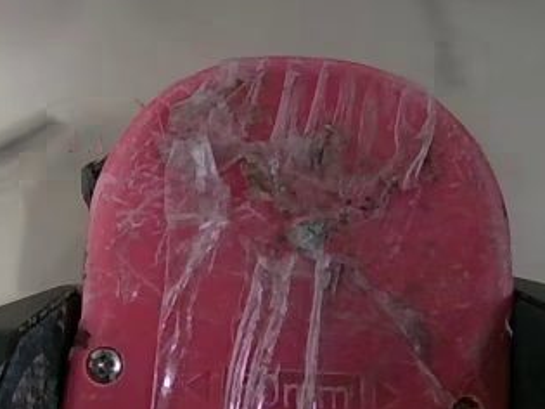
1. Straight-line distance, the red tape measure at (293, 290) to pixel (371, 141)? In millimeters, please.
24
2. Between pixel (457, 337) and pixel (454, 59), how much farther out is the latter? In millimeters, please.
43
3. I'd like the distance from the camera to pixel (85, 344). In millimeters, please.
85
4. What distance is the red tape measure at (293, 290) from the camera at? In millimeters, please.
86
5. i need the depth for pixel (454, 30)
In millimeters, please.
133
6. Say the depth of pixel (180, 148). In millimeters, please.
93
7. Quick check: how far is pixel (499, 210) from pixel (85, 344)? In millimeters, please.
58
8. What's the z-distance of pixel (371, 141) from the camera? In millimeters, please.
95
